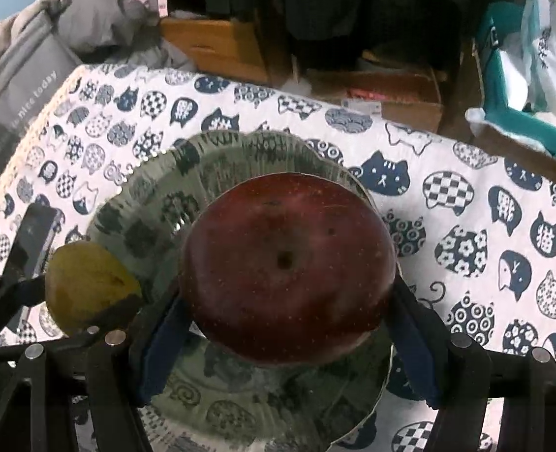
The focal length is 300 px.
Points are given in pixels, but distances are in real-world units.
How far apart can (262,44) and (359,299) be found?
2.253ft

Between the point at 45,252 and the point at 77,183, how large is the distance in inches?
3.59

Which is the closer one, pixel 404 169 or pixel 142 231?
pixel 404 169

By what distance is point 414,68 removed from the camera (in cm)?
53.7

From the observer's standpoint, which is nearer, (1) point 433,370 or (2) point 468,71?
(1) point 433,370

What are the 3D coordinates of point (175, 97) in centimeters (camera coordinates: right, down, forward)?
(-11.1, -13.4, 29.0)

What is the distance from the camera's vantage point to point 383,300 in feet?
0.296

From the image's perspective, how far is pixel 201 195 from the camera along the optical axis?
0.262m

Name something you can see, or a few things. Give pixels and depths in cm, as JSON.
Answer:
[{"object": "round dark-red apple", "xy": [289, 276], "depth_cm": 8.2}]

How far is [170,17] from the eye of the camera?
0.659m

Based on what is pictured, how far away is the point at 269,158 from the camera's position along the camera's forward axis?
246 mm

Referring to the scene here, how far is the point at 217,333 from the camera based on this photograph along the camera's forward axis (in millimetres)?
88

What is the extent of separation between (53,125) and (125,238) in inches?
10.08

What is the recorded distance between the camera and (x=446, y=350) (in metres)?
0.068

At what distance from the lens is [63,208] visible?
298 mm

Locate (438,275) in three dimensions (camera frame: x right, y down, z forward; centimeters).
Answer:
(10.2, 3.4, 17.3)

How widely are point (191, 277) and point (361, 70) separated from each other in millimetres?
647
